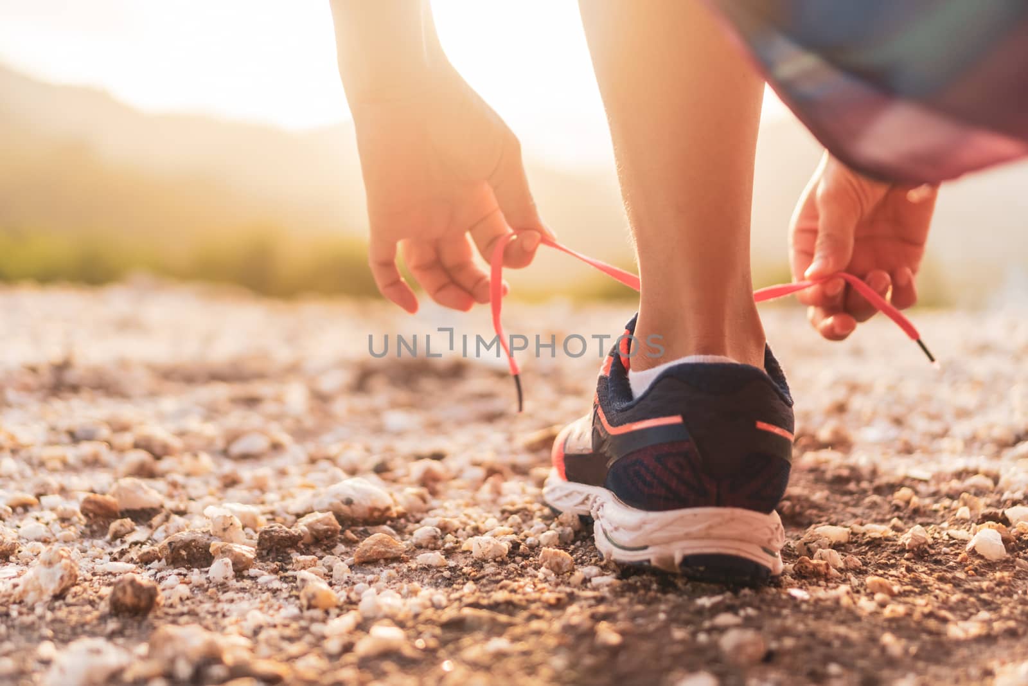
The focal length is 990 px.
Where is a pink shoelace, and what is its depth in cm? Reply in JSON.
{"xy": [635, 284], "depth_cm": 48.0}
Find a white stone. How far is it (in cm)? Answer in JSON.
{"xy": [349, 502], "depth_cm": 47.4}
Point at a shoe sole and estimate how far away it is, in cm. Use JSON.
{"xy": [676, 534], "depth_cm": 38.0}
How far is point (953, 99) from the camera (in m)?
0.33
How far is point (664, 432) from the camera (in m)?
0.39
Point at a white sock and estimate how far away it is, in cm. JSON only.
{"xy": [654, 372], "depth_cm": 39.7}
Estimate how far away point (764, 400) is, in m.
0.39
